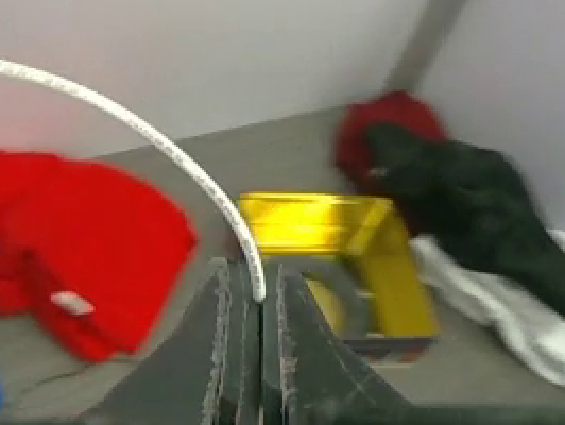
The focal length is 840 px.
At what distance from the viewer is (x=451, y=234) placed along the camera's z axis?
2.627 ft

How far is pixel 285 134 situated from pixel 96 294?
13.83 inches

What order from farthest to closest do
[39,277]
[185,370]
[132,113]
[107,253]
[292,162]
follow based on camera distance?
[292,162] → [132,113] → [107,253] → [39,277] → [185,370]

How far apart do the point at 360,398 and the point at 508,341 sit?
31.06 inches

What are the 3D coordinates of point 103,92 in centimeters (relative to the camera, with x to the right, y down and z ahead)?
(-17.0, -11.4, 78.3)

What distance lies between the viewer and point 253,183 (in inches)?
35.36

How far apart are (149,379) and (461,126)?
93.8cm

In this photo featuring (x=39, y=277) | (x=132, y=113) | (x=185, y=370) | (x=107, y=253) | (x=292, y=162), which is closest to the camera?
(x=185, y=370)

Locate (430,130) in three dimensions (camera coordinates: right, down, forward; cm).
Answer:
(17.3, -9.6, 97.6)

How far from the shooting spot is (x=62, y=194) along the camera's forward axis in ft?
2.42

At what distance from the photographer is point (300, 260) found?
0.83 metres

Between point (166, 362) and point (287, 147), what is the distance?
862 millimetres

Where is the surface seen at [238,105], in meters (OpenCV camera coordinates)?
(-0.048, -0.118, 0.915)

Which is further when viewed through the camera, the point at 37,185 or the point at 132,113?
the point at 132,113

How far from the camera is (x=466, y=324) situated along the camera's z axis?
860 mm

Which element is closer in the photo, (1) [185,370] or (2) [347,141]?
(1) [185,370]

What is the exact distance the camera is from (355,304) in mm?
812

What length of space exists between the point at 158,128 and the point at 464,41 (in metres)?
0.37

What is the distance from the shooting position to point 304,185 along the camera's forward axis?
920 millimetres

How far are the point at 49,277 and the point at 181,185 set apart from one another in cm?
22.7

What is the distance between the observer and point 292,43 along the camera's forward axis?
0.89m

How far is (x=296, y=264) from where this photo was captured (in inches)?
32.53

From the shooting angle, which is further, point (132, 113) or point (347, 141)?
point (347, 141)
